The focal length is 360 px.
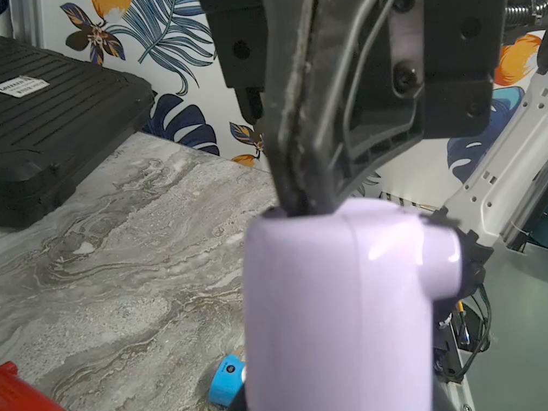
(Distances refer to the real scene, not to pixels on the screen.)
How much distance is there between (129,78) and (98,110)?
158 mm

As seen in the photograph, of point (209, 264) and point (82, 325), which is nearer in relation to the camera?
point (82, 325)

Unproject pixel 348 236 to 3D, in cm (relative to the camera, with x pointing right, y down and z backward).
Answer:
(1.3, 0.5, -6.0)

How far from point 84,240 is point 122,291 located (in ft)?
0.30

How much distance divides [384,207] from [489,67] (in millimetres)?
88

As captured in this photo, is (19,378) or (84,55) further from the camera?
(84,55)

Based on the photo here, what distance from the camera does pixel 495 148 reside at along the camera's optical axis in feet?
1.30

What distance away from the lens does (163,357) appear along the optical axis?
395 millimetres

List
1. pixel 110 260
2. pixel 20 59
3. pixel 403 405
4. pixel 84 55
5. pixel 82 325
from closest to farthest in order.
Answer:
1. pixel 403 405
2. pixel 82 325
3. pixel 110 260
4. pixel 20 59
5. pixel 84 55

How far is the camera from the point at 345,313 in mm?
60

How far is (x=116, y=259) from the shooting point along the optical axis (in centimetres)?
48.0

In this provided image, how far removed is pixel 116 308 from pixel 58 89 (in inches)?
13.97

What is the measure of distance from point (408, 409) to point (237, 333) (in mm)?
385

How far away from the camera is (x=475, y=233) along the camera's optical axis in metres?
0.41

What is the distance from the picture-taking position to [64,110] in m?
0.56

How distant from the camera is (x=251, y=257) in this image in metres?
0.07

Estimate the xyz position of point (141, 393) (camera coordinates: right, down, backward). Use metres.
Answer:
(-0.114, 0.157, -0.365)

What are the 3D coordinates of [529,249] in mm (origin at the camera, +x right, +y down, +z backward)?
(548, 90, -690)

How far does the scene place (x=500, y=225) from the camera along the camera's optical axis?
1.309 ft

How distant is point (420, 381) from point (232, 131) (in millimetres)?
715

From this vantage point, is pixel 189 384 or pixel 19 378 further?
pixel 189 384

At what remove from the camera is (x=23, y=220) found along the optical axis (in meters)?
0.48

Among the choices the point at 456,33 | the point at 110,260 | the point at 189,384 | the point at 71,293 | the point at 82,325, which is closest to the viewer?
the point at 456,33
